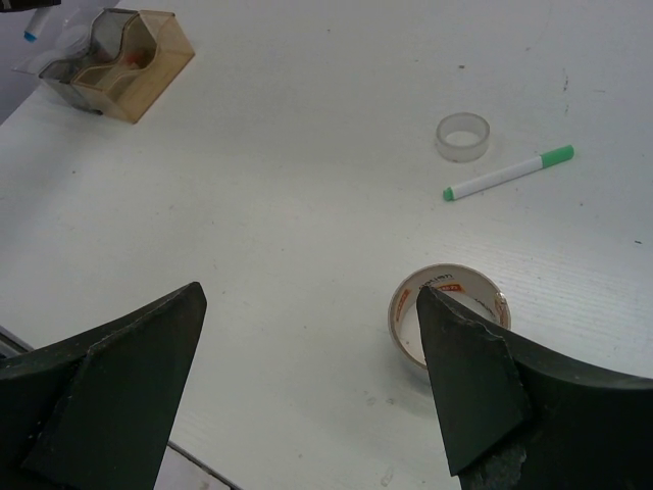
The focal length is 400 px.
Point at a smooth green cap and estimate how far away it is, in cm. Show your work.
Position in the image: (554, 157)
Endpoints: (542, 162), (573, 150)
Size in the image = √((573 − 542)² + (162 − 150)²) = 33 px
Physical size ≈ 3.0 cm
Distance from the camera = focal length × physical size / size in the image = 400 × 3.0 / 33 = 36.4 cm
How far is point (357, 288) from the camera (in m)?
0.360
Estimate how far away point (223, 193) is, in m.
0.461
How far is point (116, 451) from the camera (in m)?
0.089
